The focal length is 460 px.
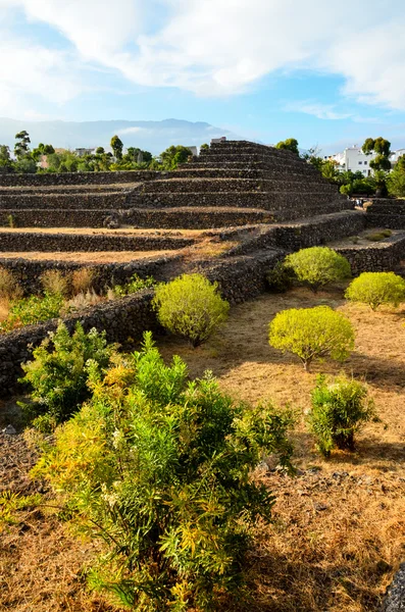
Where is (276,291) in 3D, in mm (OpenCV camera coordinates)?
(2300, -457, 14305)

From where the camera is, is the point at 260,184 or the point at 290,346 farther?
the point at 260,184

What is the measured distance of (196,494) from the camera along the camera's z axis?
2.57 m

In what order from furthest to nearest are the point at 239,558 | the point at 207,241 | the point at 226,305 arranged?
the point at 207,241 → the point at 226,305 → the point at 239,558

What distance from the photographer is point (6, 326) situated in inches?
372

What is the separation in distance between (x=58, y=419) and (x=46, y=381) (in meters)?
0.56

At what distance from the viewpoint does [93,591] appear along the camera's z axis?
3191 millimetres

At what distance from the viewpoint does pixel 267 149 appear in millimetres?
28234

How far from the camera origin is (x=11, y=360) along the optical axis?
711cm

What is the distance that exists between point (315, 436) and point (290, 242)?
42.4 ft

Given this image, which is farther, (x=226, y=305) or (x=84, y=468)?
(x=226, y=305)

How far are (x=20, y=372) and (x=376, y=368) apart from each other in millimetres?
5944

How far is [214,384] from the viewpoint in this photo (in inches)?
123

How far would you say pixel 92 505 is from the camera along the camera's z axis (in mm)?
2621

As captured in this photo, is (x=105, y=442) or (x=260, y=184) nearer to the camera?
(x=105, y=442)

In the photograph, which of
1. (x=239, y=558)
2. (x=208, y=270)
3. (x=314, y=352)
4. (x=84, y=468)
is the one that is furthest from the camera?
(x=208, y=270)

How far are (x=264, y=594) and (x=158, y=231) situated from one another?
60.0ft

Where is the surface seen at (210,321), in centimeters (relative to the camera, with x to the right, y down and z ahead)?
(16, 31, 905)

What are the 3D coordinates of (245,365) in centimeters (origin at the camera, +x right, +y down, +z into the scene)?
(76, 106, 825)

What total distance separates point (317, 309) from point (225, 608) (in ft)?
19.5

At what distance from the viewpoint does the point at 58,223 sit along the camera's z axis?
1007 inches

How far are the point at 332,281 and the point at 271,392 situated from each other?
8.28 m

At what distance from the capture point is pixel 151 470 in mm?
2525
